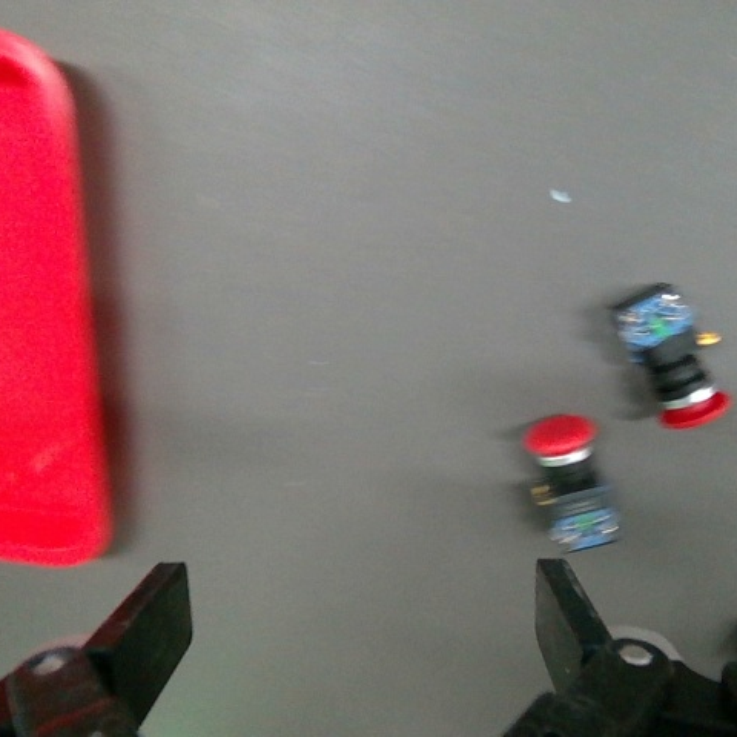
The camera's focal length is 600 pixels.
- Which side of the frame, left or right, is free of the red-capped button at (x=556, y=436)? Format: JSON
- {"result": "left"}
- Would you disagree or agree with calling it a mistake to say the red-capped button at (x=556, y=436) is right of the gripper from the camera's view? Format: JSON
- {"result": "disagree"}
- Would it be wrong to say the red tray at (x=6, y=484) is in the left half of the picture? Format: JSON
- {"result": "no"}
